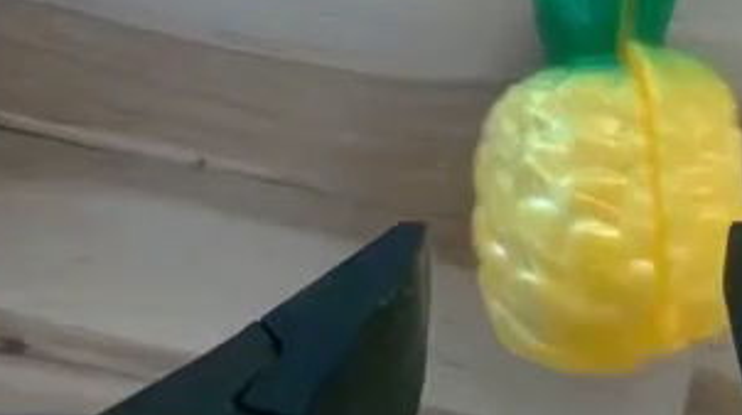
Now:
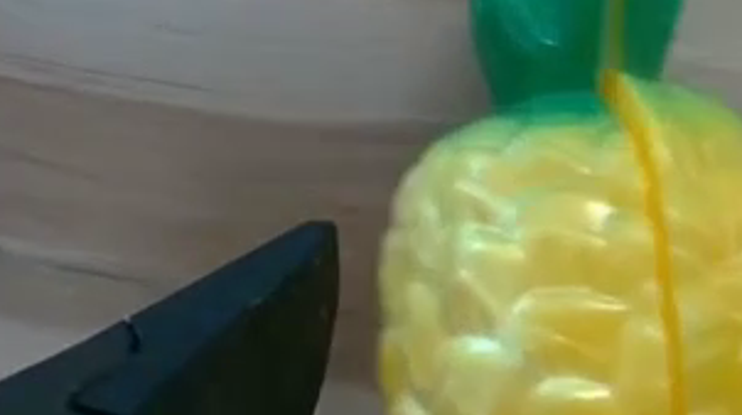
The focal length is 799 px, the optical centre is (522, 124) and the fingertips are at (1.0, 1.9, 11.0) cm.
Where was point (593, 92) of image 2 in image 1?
[613, 52]
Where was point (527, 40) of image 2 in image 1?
[571, 19]
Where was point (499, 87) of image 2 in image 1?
[551, 50]
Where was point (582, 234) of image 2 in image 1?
[603, 138]
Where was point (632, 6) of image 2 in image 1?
out of view
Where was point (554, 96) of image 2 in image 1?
[588, 55]
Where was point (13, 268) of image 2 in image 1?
[217, 176]
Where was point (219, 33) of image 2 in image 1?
[358, 14]
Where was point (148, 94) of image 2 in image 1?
[310, 57]
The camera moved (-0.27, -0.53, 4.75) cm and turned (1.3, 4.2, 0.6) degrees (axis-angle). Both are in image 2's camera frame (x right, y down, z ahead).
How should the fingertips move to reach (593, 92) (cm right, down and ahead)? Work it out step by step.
Same point in image 1: (613, 52)
Lens distortion: small
Corrected for the turn = (613, 52) rotated by (-1.3, -4.2, -0.6) degrees = (553, 70)
Parallax in x = 553 - 593 = -40 px
Pixels from centre = 553 - 522 = 31 px
Depth = (focal length · move right - pixels from centre · move ahead) / parallax = (799 · (-0.27) - 31 · 4.75) / (-40) = (-215.73 - 147.25) / (-40) = -362.98 / (-40) = 9.1 cm
Right of the camera = (x - centre x) · depth / focal length = (593 - 522) · 9.1 / 799 = 0.8 cm
Down from the camera = (y - centre y) · depth / focal length = (92 - 124) · 9.1 / 799 = -0.4 cm
From the fingertips = (right, down, depth) - fingertips = (0.8, -0.4, 9.1) - (1.0, 1.9, 11.0) = (-0.2, -2.3, -1.9) cm
Between the fingers? no
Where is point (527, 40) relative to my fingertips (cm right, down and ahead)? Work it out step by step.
Same point in image 1: (571, 19)
Lens distortion: small, but the parallax is too slight for a reliable depth
Depth ≈ 9.4 cm
Right of the camera = (x - centre x) · depth / focal length = (527 - 522) · 9.4 / 799 = 0.1 cm
Down from the camera = (y - centre y) · depth / focal length = (40 - 124) · 9.4 / 799 = -1.0 cm
From the fingertips = (right, down, depth) - fingertips = (0.1, -1.0, 9.4) - (1.0, 1.9, 11.0) = (-0.9, -2.9, -1.6) cm
Between the fingers? no
